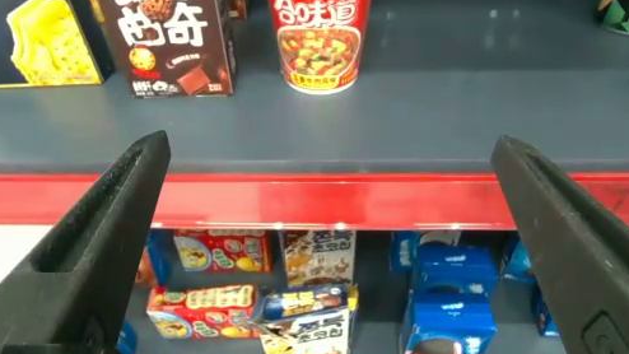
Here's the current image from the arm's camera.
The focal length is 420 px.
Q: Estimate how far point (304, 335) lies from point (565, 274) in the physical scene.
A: Around 45.2 cm.
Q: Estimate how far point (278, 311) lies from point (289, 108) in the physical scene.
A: Around 25.8 cm.
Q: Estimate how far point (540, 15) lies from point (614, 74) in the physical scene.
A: Around 12.5 cm.
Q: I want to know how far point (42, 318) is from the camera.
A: About 6.4 cm.
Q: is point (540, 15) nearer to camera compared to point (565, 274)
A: no
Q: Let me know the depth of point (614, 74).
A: It's 37.6 cm away.
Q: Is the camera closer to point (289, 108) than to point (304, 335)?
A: yes
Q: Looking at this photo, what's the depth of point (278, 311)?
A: Point (278, 311) sits about 48.6 cm away.
